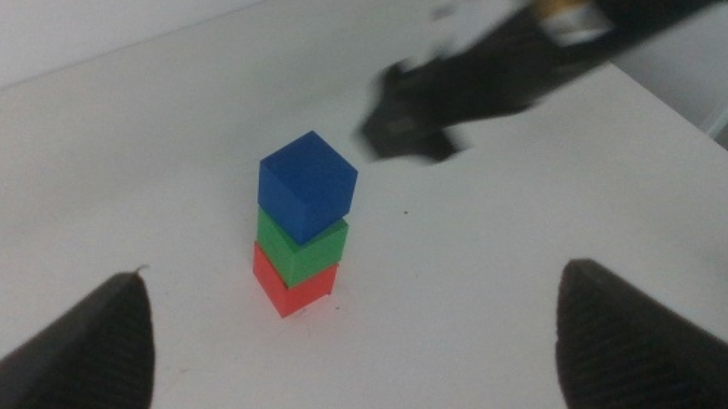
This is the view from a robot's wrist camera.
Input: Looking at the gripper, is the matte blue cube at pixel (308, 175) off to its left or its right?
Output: left
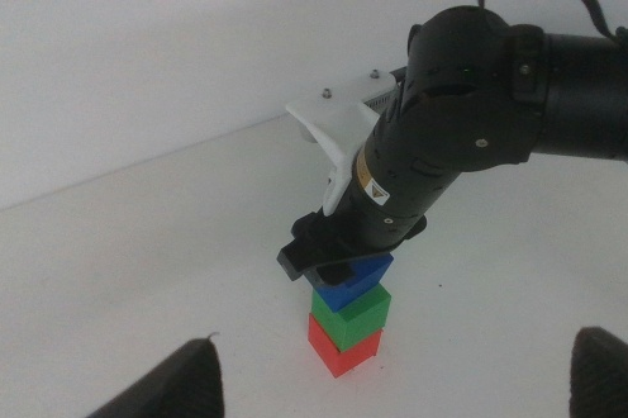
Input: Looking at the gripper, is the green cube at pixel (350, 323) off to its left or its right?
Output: left
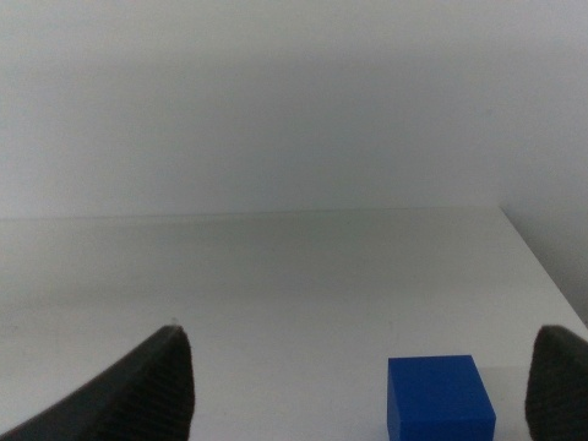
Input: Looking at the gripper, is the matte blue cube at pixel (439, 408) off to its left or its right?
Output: right
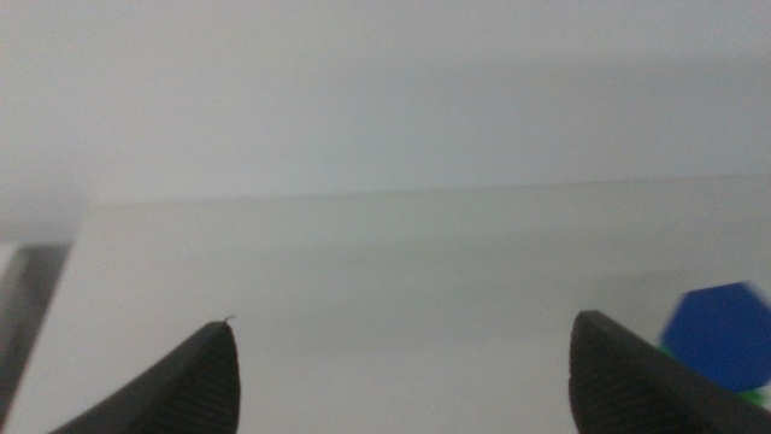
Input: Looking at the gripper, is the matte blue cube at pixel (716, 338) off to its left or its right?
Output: right
